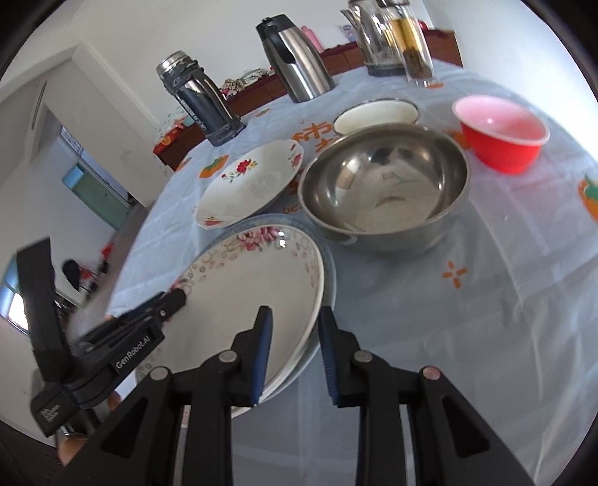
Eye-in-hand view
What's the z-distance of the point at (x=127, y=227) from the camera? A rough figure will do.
14 ft
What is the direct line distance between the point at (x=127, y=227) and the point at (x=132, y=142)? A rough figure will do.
8 ft
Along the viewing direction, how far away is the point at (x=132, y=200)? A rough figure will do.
16 ft
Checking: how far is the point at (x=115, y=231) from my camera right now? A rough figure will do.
15 ft
